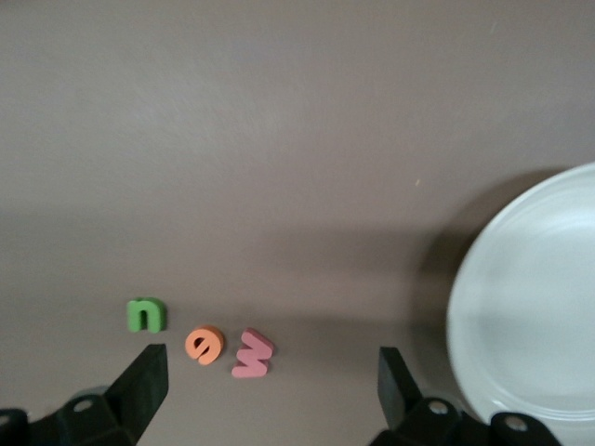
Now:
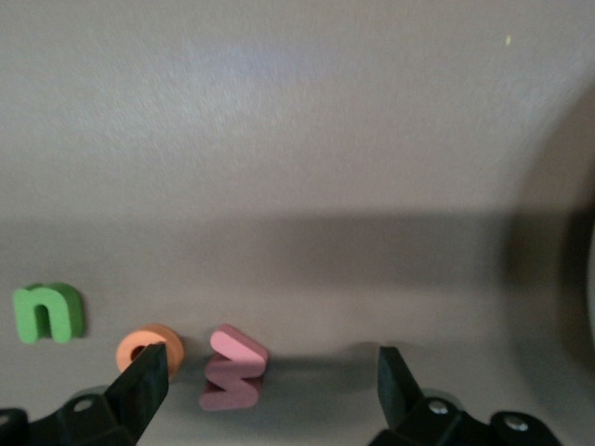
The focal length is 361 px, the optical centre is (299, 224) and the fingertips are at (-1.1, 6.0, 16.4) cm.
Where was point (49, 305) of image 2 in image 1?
[148, 310]
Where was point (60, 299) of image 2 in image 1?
[155, 308]
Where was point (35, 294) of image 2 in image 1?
[140, 303]
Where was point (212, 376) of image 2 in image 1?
[240, 357]
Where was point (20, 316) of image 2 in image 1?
[131, 316]
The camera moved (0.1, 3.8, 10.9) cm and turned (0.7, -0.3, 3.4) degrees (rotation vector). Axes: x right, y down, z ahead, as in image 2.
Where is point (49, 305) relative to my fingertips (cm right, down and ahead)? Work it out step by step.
Same point in image 1: (148, 310)
Lens distortion: small
Without the rotation = (148, 310) rotated by (-0.7, 0.3, -3.4) degrees = (155, 323)
Parallax in x = 155 - 49 = 106 px
Pixels from centre = 155 - 299 = -144 px
Depth = (focal length × move right - pixels from centre × move ahead) / parallax = (361 × 0.1 - (-144) × 10.9) / 106 = (36.1 - (-1569.6)) / 106 = 1605.7 / 106 = 15.1 cm
Right of the camera ≈ -10.6 cm
Down from the camera ≈ 3.4 cm
Offset = (right, down, depth) - fingertips = (-10.6, 3.4, 15.1) - (-1.1, 6.0, 16.4) = (-9.5, -2.6, -1.3) cm
Would the fingertips close on that exact spot? no
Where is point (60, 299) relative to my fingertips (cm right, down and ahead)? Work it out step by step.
Same point in image 1: (155, 308)
Lens distortion: small
Without the rotation = (155, 308) rotated by (-0.7, 0.3, -3.4) degrees = (162, 321)
Parallax in x = 162 - 60 = 102 px
Pixels from centre = 162 - 299 = -137 px
Depth = (focal length × move right - pixels from centre × move ahead) / parallax = (361 × 0.1 - (-137) × 10.9) / 102 = (36.1 - (-1493.3)) / 102 = 1529.4 / 102 = 15.0 cm
Right of the camera ≈ -10.1 cm
Down from the camera ≈ 3.2 cm
Offset = (right, down, depth) - fingertips = (-10.1, 3.2, 15.0) - (-1.1, 6.0, 16.4) = (-9.0, -2.8, -1.4) cm
Would the fingertips close on that exact spot? no
